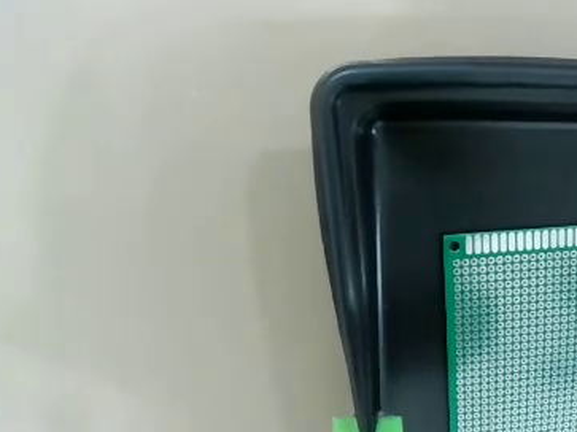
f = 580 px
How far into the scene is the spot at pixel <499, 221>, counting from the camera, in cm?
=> 14.1
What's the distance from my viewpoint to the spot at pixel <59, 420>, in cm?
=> 18.8
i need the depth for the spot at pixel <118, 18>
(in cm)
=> 16.1
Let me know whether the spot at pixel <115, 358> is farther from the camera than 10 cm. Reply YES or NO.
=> YES
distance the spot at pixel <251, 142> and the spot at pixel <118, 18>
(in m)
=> 0.056
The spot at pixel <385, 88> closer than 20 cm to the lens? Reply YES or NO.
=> YES
